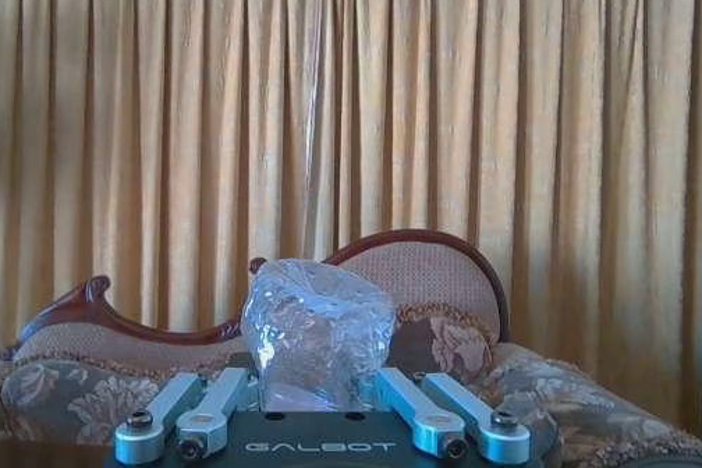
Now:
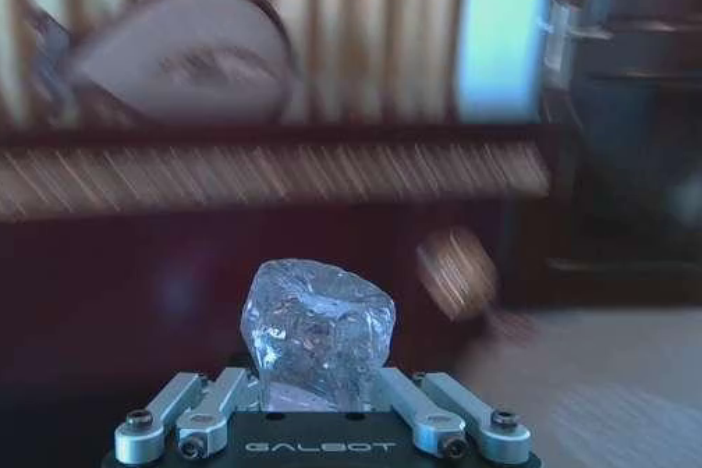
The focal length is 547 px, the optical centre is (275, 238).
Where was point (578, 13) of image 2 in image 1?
out of view
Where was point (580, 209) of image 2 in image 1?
out of view
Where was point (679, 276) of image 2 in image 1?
out of view
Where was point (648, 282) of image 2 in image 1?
out of view
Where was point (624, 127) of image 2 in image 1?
out of view
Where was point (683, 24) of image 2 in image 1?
out of view
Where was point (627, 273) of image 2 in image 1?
out of view
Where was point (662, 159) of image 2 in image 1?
out of view
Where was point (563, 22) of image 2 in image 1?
out of view
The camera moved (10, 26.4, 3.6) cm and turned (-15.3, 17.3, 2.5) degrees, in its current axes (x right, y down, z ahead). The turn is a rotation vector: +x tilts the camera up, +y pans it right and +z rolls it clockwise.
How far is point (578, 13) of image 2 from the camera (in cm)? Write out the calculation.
Match in image 1: out of view, so can't triangulate
Depth by eye ~ 153.2 cm
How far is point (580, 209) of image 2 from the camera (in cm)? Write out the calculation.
Match in image 1: out of view, so can't triangulate
Depth by eye ~ 176.7 cm
